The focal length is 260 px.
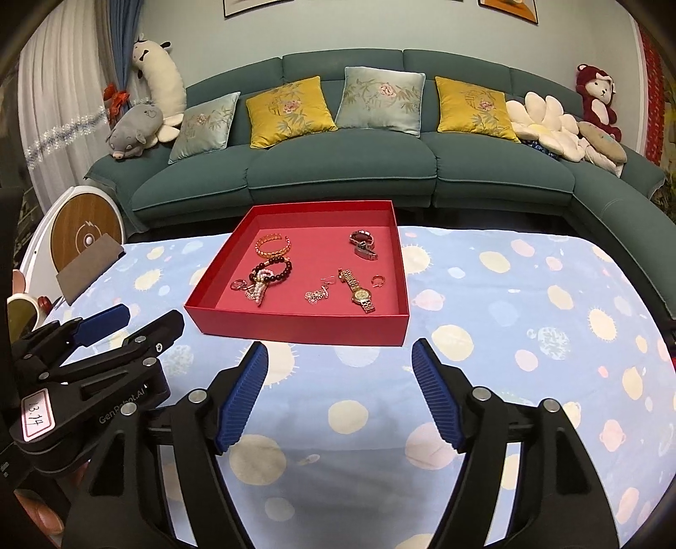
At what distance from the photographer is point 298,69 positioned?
1.148 meters

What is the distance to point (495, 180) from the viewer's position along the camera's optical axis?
0.783 m

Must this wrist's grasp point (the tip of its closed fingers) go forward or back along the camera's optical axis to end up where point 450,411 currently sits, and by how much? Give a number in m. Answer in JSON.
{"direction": "back", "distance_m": 0.060}

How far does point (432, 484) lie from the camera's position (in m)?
0.146

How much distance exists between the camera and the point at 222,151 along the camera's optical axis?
3.545 ft

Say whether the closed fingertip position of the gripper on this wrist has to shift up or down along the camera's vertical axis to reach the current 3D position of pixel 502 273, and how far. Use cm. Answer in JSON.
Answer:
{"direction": "up", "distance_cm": 3.7}

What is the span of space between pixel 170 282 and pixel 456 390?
17.12 inches

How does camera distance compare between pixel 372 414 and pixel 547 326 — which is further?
pixel 547 326

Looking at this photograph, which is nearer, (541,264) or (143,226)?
(541,264)

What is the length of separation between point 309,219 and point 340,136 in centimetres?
76.2

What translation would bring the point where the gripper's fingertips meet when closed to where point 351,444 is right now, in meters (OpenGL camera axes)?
(0.010, -0.106, -0.054)

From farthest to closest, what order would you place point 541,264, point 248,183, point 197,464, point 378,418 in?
point 248,183
point 541,264
point 378,418
point 197,464

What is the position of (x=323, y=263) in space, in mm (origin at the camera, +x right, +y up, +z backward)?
(-22, 15, -370)

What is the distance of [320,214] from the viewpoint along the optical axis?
428 millimetres

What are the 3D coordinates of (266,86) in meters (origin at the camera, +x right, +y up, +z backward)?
(-0.424, 1.107, -1.199)

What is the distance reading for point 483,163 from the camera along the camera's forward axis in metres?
0.788

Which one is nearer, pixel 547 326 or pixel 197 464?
pixel 197 464

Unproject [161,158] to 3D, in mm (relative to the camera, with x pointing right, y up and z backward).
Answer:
(-1022, 665, -1140)

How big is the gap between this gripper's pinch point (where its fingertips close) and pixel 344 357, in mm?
131

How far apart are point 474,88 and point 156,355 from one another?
155.1 centimetres

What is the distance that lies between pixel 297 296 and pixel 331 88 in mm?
1329

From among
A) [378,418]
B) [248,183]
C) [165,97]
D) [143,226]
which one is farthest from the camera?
[165,97]

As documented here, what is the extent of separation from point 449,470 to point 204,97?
195.3cm

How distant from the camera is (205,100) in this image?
124.3cm

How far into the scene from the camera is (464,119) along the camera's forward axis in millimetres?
970

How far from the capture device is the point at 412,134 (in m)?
1.052

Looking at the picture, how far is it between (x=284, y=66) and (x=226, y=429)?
1.704m
